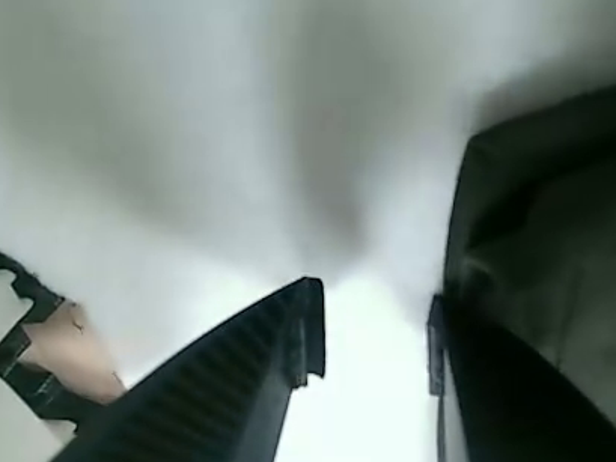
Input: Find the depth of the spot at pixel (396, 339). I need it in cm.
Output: 12.3 cm
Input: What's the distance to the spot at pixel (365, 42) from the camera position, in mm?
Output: 93 mm
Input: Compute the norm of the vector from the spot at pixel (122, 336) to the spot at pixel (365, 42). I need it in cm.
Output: 8.7 cm
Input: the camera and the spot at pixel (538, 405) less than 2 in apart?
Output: no
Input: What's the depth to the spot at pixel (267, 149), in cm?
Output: 10.9 cm
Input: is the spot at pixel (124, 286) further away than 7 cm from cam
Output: yes
